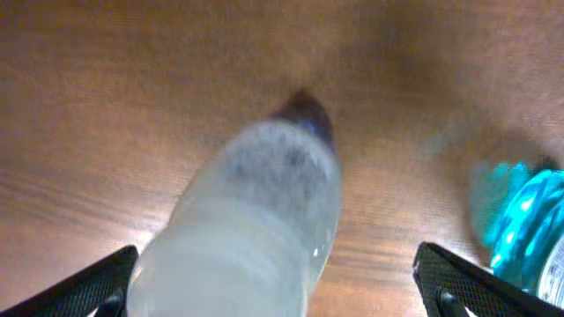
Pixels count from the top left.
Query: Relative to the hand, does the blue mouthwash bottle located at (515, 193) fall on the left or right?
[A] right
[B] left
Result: A
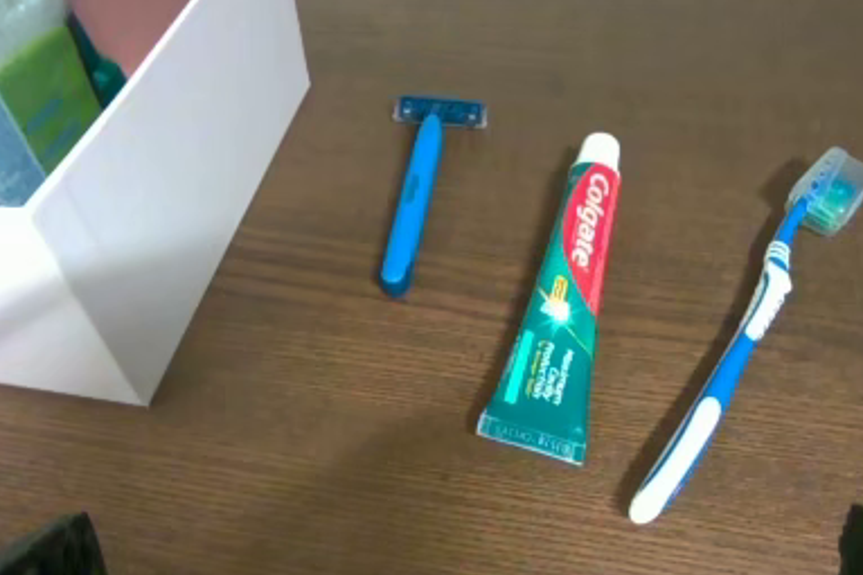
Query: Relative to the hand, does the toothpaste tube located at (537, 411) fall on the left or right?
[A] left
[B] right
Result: B
